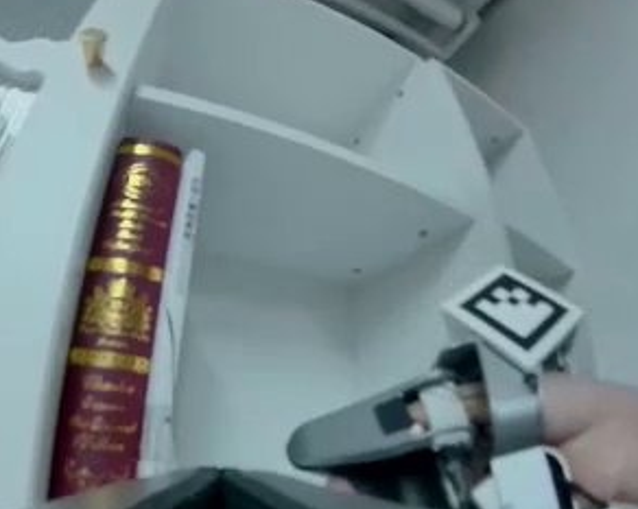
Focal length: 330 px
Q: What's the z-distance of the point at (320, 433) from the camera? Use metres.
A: I'd say 0.155 m.
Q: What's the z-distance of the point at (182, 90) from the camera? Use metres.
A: I'd say 0.535 m.
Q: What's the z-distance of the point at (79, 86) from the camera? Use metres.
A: I'd say 0.179 m.
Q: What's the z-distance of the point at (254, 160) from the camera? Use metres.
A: I'd say 0.304 m.
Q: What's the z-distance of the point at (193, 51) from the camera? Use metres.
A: I'd say 0.476 m.
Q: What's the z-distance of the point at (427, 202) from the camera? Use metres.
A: I'd say 0.378 m.
